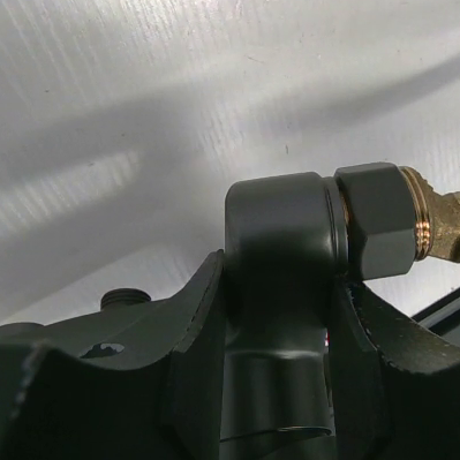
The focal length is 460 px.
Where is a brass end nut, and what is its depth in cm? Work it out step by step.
Pixel: (374, 189)
Opposite edges: (370, 164), (387, 276)
Size in the image = √((387 − 370)² + (276 − 164)²) = 113 px
Physical size ≈ 2.9 cm
Depth = focal length × physical size ÷ size in the image = 460 × 2.9 ÷ 113 = 11.8 cm
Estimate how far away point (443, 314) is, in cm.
34.9
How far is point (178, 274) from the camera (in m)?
0.226
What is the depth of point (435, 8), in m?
0.219
